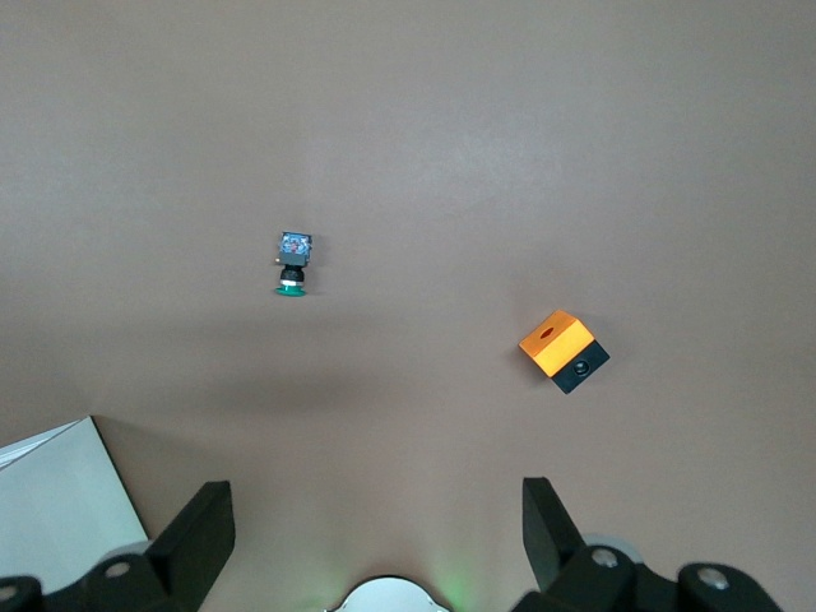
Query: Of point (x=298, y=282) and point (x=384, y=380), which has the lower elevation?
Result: point (x=384, y=380)
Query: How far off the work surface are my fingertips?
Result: 49.3 centimetres
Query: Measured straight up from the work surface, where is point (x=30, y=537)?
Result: 17.3 centimetres
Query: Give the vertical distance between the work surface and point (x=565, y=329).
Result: 7.1 centimetres
